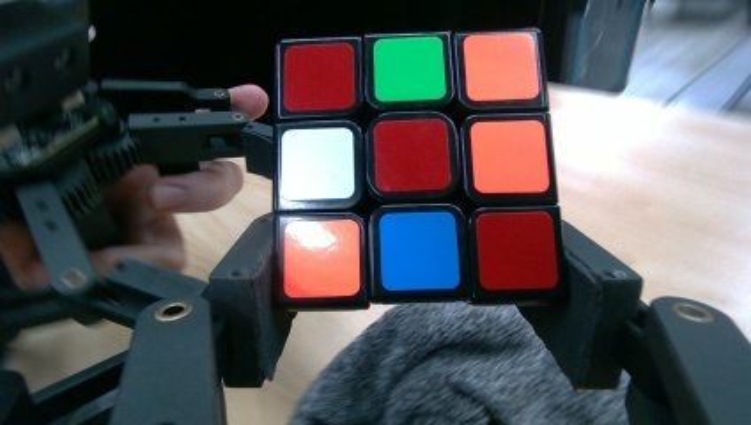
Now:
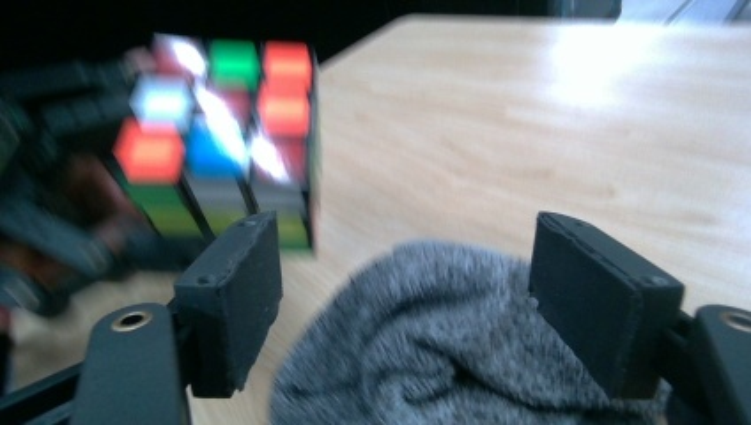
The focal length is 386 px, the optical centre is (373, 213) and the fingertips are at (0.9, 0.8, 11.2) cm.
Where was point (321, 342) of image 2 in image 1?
[348, 373]
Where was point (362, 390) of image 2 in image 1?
out of view
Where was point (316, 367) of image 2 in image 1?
[339, 398]
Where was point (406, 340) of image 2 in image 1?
[445, 385]
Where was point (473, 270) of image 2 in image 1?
[509, 320]
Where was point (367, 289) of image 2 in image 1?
[401, 324]
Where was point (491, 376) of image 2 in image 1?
out of view
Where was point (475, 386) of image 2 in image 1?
out of view
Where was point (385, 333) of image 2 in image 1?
[418, 374]
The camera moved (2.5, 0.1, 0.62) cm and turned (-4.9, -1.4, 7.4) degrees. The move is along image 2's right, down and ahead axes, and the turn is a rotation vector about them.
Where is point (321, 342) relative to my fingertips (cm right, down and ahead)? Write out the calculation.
Same point in image 1: (348, 373)
Lens distortion: small
Without the rotation = (348, 373) rotated by (4.9, 1.4, -7.4) degrees = (376, 337)
Shift in x = 376 - 321 = 55 px
Pixels from centre = 376 - 373 = 3 px
Depth = (focal length * move right - pixels from centre * move ahead) / shift = (386 * 2.5 - 3 * 0.62) / 55 = (965 - 1.86) / 55 = 963.14 / 55 = 17.5 cm
Right of the camera = (x - centre x) * depth / focal length = (321 - 373) * 17.5 / 386 = -2.4 cm
Down from the camera = (y - centre y) * depth / focal length = (342 - 213) * 17.5 / 386 = 5.8 cm
Offset = (right, down, depth) - fingertips = (-2.4, 5.8, 17.5) - (0.9, 0.8, 11.2) = (-3.3, 5.0, 6.3) cm
If I closed now, would that point be between the fingertips? no
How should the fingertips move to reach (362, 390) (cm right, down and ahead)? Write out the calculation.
Same point in image 1: out of view, so can't triangulate
Depth by eye ≈ 16.2 cm
Right of the camera = (x - centre x) * depth / focal length = (362 - 373) * 16.2 / 386 = -0.5 cm
Down from the camera = (y - centre y) * depth / focal length = (390 - 213) * 16.2 / 386 = 7.4 cm
Offset = (right, down, depth) - fingertips = (-0.5, 7.4, 16.2) - (0.9, 0.8, 11.2) = (-1.4, 6.6, 5.0) cm
If I closed now, would that point be between the fingertips? no
